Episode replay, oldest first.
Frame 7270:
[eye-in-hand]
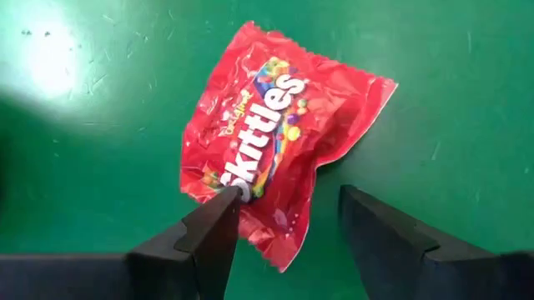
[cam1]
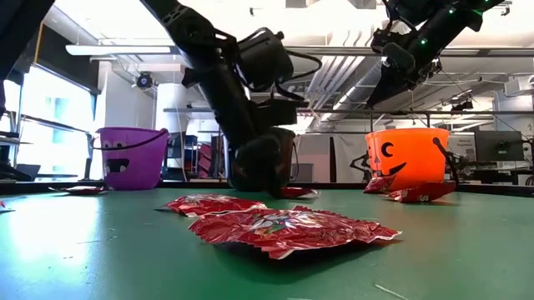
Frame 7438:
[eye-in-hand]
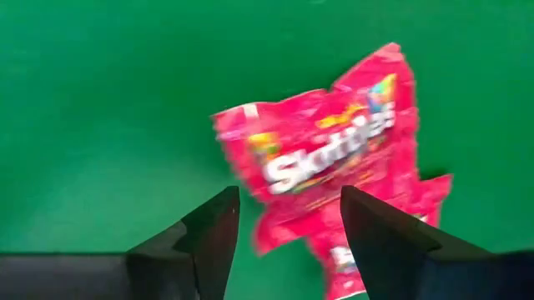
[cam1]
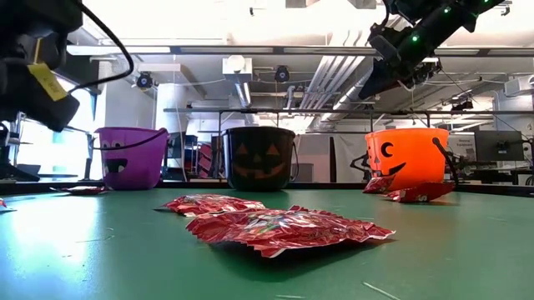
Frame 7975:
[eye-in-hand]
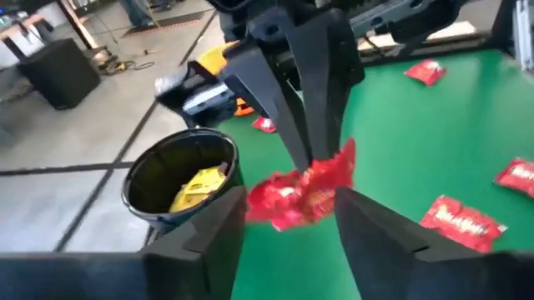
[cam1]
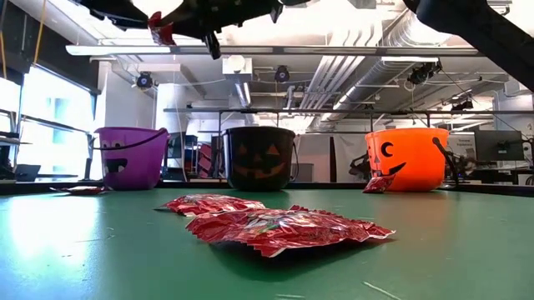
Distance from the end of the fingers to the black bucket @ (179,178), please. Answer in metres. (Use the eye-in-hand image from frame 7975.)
0.420
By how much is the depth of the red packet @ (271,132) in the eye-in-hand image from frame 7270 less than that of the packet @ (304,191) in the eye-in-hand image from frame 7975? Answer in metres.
0.024
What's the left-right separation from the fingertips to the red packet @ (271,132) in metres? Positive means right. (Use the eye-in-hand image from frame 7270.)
-0.009
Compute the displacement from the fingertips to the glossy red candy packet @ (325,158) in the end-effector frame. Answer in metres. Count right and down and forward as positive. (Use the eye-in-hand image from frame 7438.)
[0.011, -0.019, -0.003]
